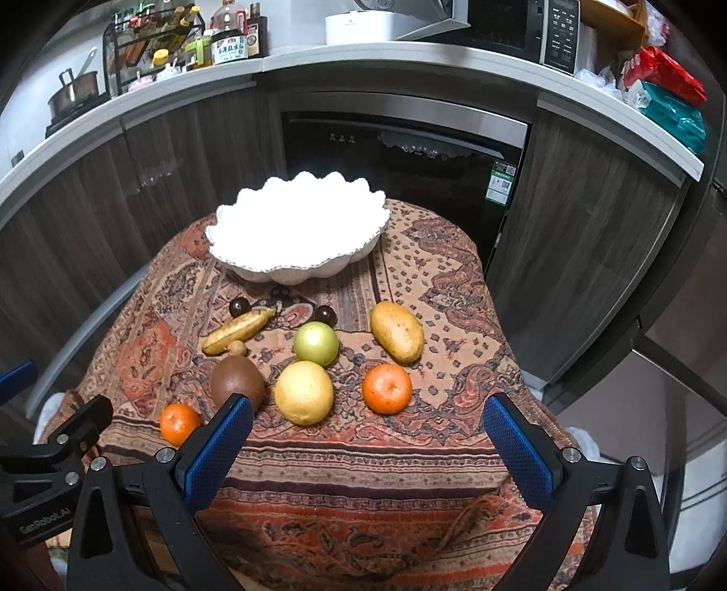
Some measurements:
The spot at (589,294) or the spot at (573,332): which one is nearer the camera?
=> spot at (589,294)
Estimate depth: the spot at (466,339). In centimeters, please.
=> 32.2
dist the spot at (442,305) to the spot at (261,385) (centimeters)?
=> 24.2
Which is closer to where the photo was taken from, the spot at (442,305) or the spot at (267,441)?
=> spot at (267,441)
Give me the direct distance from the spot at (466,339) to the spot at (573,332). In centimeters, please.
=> 45.4
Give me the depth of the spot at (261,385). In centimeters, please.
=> 24.9
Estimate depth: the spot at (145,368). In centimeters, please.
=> 28.0
